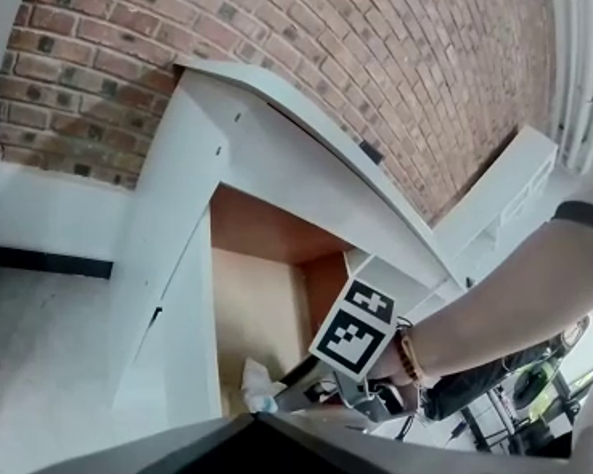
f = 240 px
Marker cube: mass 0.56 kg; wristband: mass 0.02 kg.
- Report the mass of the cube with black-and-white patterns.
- 0.56 kg
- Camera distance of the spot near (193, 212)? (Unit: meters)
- 0.228 m
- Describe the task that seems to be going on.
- Someone seems to be using a hand-held gripper to put a crumpled item into, or take it out of, an open compartment in white furniture.
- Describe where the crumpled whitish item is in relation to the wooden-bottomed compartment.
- The crumpled whitish item is in the wooden-bottomed compartment.
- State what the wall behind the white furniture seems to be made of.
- Brick
